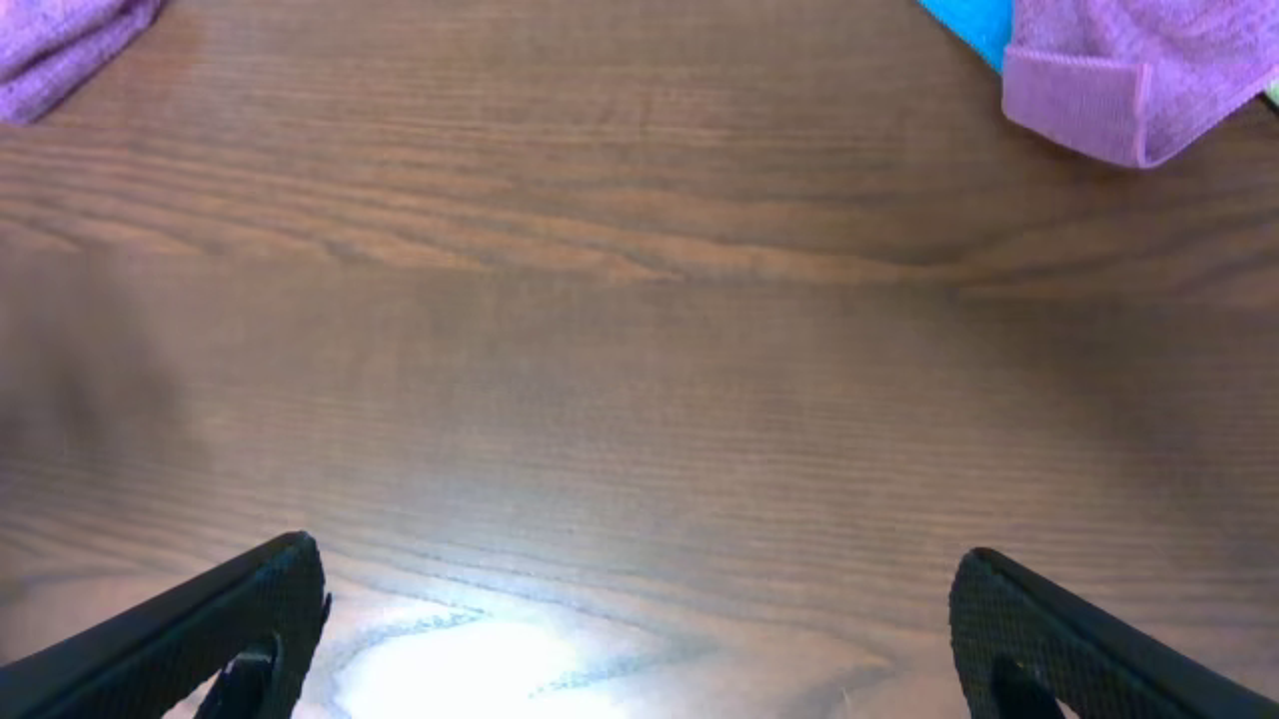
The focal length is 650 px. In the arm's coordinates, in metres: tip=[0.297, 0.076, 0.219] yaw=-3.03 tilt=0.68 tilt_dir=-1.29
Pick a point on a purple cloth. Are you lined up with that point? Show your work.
Purple cloth: pixel (1130, 70)
Spot straight below the gripper: (700, 539)
Error right in the image ≈ 0.205 m
Error up in the image ≈ 0.212 m
Image right, in the arm's axes = (cos(yaw), sin(yaw)) = (cos(-3.03), sin(-3.03)) = (-0.994, -0.111)
Image up, in the arm's axes = (-sin(yaw), cos(yaw)) = (0.111, -0.994)
Move = error right · image right + error up · image up = 0.205 · (-0.994, -0.111) + 0.212 · (0.111, -0.994) = (-0.180, -0.233) m
Goal = tip + move = (0.297, 0.076) + (-0.180, -0.233) = (0.117, -0.157) m
Length of the move = √((-0.180)² + (-0.233)²) = 0.294 m
Lined up (within 0.02 m)? 0.294 ≥ 0.02, so no
